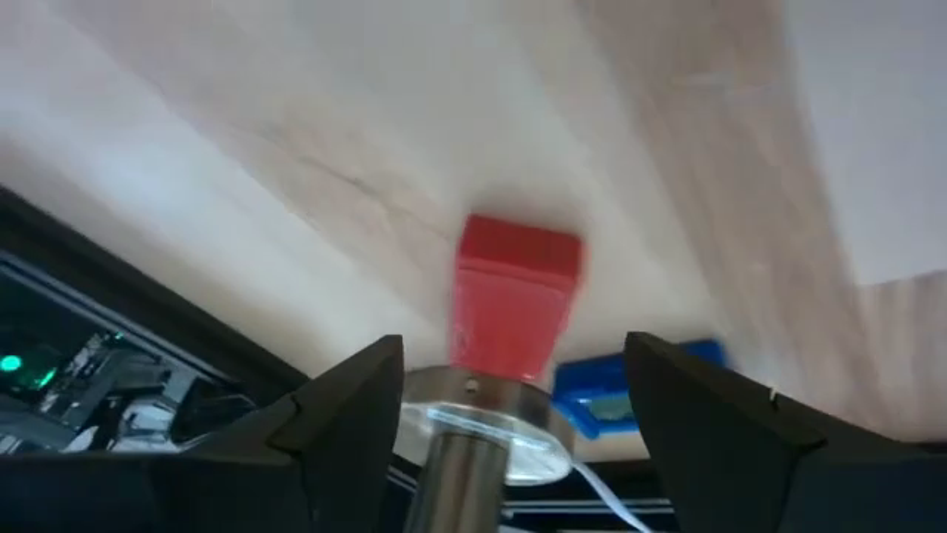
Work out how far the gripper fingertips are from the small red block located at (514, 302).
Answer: 1.4 inches
